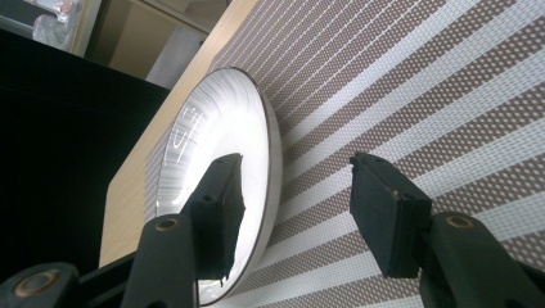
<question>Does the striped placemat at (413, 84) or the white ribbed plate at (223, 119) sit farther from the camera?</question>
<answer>the white ribbed plate</answer>
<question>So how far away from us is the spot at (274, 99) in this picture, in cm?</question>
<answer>roughly 22.3cm</answer>
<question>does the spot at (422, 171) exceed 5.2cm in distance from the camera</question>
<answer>yes</answer>
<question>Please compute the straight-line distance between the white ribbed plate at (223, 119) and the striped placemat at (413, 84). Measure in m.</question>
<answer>roughly 0.165m</answer>
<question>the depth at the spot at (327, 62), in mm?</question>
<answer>roughly 187mm</answer>
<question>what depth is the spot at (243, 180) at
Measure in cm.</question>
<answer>roughly 23.3cm</answer>
